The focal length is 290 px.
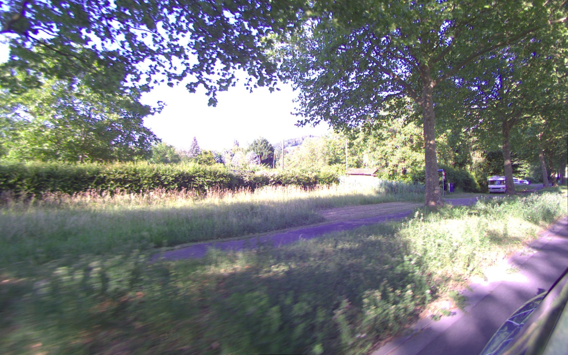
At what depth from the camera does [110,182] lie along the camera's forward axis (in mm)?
16072

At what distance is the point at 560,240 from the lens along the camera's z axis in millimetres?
6910

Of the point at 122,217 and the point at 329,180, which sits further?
the point at 329,180

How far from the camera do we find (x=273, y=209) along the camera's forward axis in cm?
1546

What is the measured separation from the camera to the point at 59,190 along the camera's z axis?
14655 mm

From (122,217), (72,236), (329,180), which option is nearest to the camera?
(72,236)

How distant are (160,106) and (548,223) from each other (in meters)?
11.6

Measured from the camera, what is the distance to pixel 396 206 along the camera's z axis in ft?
74.9

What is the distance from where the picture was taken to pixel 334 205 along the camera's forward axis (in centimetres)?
2229

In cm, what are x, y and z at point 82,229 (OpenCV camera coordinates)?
(-733, 199, 1093)

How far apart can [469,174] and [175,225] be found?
45341mm

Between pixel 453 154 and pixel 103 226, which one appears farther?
pixel 453 154

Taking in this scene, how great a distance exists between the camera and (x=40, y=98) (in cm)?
1491

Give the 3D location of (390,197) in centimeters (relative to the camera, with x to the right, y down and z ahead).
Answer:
(1047, 214, 2784)

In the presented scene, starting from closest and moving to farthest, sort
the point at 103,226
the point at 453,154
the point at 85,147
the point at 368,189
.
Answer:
1. the point at 103,226
2. the point at 85,147
3. the point at 368,189
4. the point at 453,154

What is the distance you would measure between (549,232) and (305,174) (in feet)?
76.4

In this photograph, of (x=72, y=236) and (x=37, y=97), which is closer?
(x=72, y=236)

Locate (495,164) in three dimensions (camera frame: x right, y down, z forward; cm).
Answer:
(3818, -155, 5197)

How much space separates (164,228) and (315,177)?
2181 cm

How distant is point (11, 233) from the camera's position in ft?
32.6

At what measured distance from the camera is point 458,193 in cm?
3552

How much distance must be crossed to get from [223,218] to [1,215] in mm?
7951

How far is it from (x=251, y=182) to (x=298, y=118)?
36.7 ft
